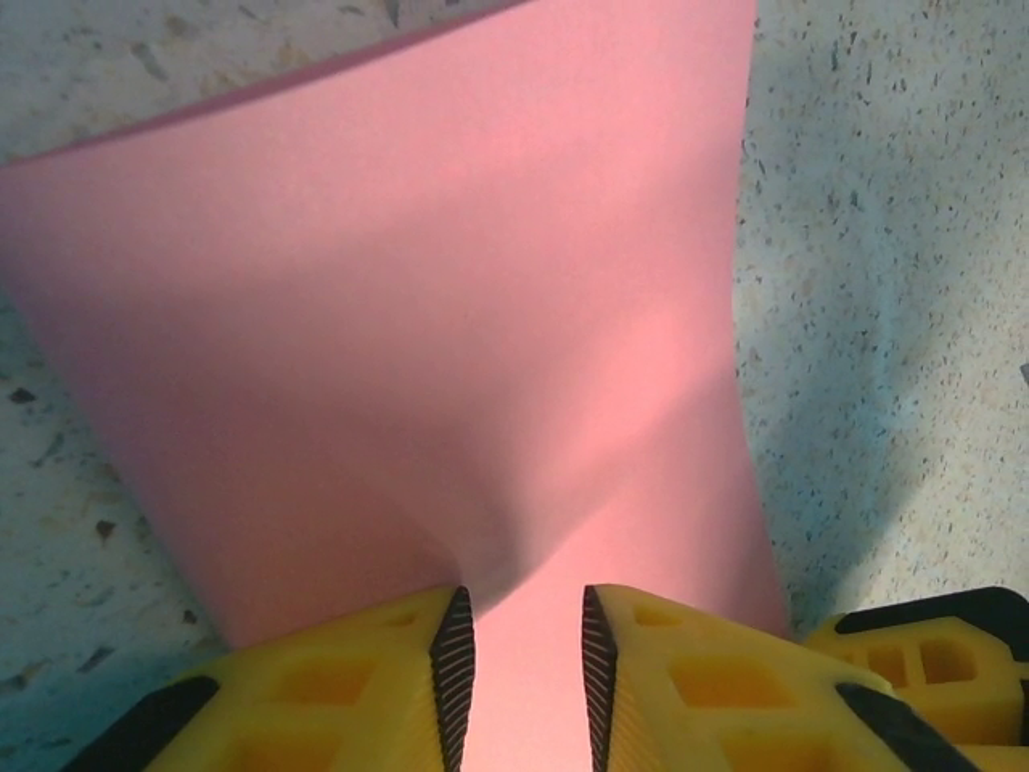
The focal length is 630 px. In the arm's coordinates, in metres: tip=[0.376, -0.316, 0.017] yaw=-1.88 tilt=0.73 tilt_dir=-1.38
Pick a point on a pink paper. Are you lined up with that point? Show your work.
Pink paper: pixel (383, 317)
Going straight down, the gripper lands at: (496, 597)
Gap right in the picture ≈ -0.018 m
Gap up in the picture ≈ 0.045 m
Picture right, in the arm's axes = (cos(yaw), sin(yaw)) = (cos(-1.88), sin(-1.88)) = (-0.304, -0.953)
Picture up, in the arm's axes = (-sin(yaw), cos(yaw)) = (0.953, -0.304)
Move = gap right · picture right + gap up · picture up = -0.018 · (-0.304, -0.953) + 0.045 · (0.953, -0.304) = (0.048, 0.003) m
Target = tip + move = (0.376, -0.316) + (0.048, 0.003) = (0.424, -0.313) m
Length of the move = √(0.048² + 0.003²) = 0.048 m
Lined up (within 0.02 m)? 0.048 ≥ 0.02, so no
